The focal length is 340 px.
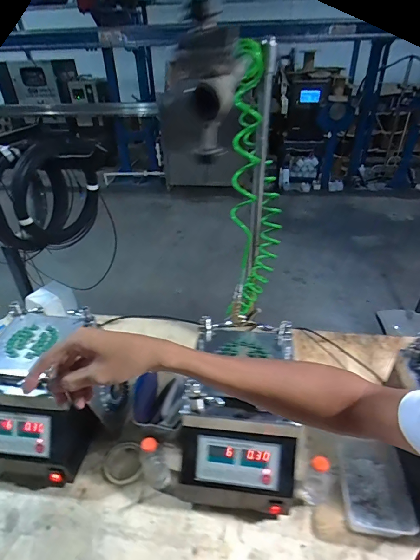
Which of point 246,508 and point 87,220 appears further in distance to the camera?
point 87,220

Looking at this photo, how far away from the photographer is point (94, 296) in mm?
2284

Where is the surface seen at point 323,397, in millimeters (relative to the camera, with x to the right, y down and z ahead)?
(134, 139, 397)

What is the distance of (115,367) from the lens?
36.6 centimetres

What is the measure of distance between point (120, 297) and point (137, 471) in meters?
1.739

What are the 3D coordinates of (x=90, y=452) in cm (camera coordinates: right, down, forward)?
(-28.4, 41.3, 80.2)

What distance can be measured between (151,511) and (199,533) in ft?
0.355

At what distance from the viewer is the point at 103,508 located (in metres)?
0.705

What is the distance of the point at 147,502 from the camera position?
0.716 metres

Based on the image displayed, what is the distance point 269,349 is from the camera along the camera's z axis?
70.1 centimetres

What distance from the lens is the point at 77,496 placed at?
0.728 m

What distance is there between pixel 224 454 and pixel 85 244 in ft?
5.638

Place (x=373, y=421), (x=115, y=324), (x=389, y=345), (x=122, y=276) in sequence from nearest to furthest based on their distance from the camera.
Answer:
(x=373, y=421) → (x=389, y=345) → (x=115, y=324) → (x=122, y=276)

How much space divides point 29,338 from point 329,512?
725 mm

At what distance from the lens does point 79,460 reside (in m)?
0.737

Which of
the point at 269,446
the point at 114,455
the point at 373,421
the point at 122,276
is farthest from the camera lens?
the point at 122,276

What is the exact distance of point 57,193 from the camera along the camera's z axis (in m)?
1.199

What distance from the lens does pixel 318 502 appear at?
693 millimetres

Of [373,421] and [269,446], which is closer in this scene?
[373,421]

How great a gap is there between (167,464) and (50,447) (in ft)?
0.837

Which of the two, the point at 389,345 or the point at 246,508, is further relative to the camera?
the point at 389,345

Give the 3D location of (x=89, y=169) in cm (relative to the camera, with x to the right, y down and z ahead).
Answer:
(-41.6, -38.4, 116.4)

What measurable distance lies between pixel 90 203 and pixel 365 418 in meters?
1.084
